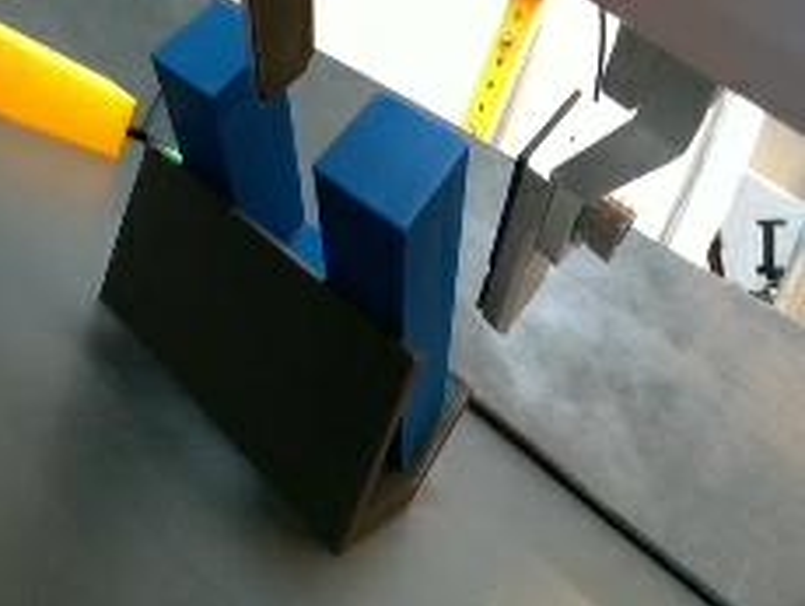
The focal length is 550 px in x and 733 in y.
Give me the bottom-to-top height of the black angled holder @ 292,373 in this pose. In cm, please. 4.5 cm
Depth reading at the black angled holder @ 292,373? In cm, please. 16.5 cm
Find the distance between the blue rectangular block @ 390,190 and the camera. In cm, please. 13.6 cm
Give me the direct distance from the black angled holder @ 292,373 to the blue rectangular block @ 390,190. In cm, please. 5.5 cm
